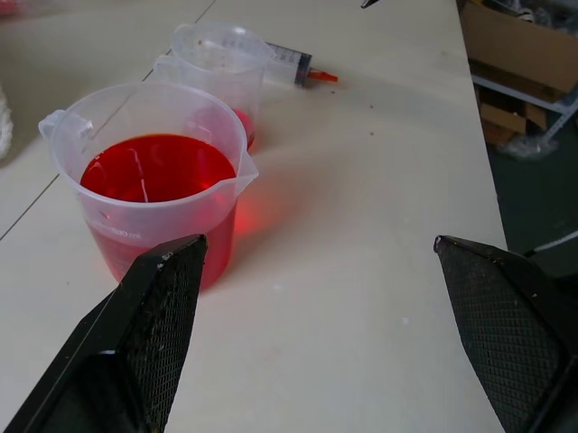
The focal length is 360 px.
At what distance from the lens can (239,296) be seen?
0.812 ft

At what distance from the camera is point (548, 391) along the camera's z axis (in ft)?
0.199

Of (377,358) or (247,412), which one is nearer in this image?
(247,412)

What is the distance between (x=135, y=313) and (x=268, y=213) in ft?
0.769

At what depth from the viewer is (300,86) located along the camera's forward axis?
412 millimetres

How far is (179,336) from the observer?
0.078m

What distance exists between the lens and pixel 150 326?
6.5 cm

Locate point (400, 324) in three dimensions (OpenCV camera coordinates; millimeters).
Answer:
(81, 74, 255)

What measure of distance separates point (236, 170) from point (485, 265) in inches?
6.52

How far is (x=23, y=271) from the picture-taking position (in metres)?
0.233

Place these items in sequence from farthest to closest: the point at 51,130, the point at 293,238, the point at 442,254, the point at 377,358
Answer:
the point at 293,238 → the point at 377,358 → the point at 51,130 → the point at 442,254

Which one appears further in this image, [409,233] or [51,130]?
[409,233]

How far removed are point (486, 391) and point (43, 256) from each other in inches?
10.46

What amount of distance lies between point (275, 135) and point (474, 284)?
294 millimetres

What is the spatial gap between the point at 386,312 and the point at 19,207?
10.97 inches

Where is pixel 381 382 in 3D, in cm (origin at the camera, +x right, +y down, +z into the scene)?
(6.1, 10.4, 22.8)

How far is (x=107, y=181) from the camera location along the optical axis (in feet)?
0.698

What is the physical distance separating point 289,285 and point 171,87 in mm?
152

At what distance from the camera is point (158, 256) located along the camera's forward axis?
0.250 ft

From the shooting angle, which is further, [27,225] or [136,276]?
[27,225]

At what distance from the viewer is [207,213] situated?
7.14 inches

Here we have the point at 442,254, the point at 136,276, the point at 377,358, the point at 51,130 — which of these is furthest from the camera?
the point at 377,358

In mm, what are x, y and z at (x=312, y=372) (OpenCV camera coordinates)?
(17, 96, 226)
